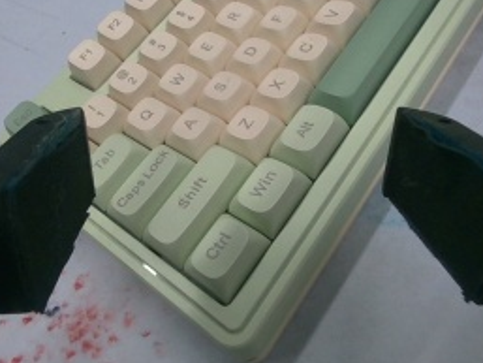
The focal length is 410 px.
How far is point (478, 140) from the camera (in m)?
0.084
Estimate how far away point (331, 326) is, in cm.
12.5
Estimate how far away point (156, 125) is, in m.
0.152
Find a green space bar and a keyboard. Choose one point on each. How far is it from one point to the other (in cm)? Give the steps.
Green space bar: pixel (369, 57), depth: about 14.1 cm
Keyboard: pixel (241, 78), depth: about 15.1 cm
Gap across the image: about 4.4 cm
Depth gap = 15.1 - 14.1 = 1.0 cm
Total distance = sqrt(gap across the image^2 + depth gap^2) = sqrt(4.4^2 + 1.0^2) = 4.5 cm
